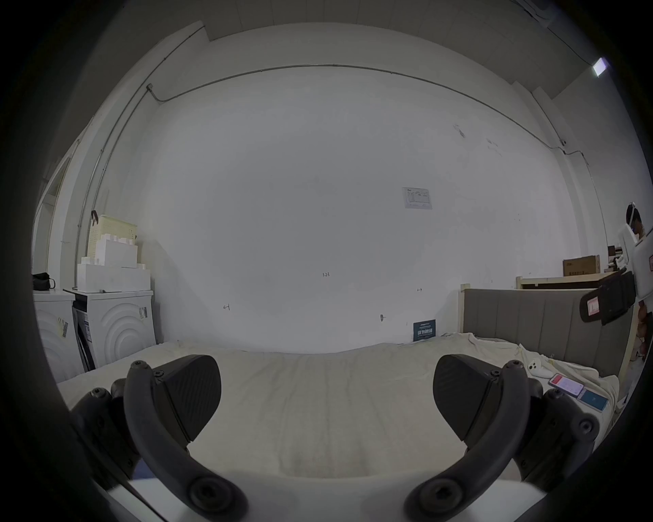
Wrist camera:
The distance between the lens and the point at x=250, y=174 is 118.7 cm.
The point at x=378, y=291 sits 115.8 cm from the camera.
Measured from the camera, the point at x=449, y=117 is 135.5 cm away.
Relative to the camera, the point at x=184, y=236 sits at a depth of 113.5 cm.
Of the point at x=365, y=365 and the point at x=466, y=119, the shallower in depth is the point at x=365, y=365.
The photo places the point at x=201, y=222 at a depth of 114.8 cm.
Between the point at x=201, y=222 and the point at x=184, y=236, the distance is 17.2 cm.
